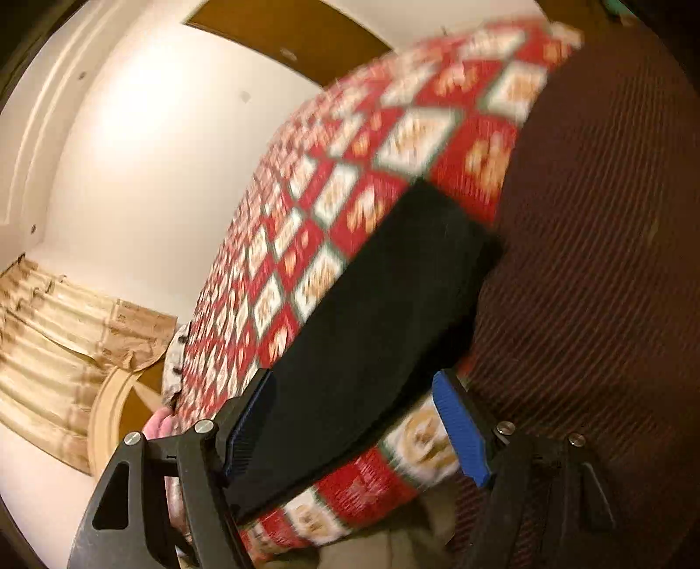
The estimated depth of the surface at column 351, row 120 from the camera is 0.40 m.
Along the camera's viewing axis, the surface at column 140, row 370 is 1.36 m out.
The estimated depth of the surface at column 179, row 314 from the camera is 2.12 m.
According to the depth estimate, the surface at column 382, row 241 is 0.23 m from the camera.
